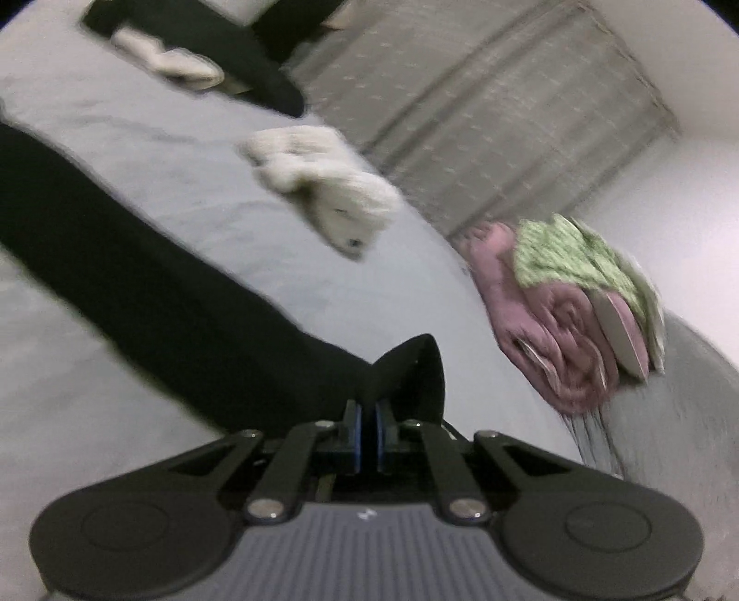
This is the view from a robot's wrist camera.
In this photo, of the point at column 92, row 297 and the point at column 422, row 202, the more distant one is the point at column 422, row 202.
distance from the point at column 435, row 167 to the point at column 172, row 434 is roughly 2.20m
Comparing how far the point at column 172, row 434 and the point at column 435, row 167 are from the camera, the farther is the point at column 435, row 167.
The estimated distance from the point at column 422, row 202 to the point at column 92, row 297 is 2.18m.
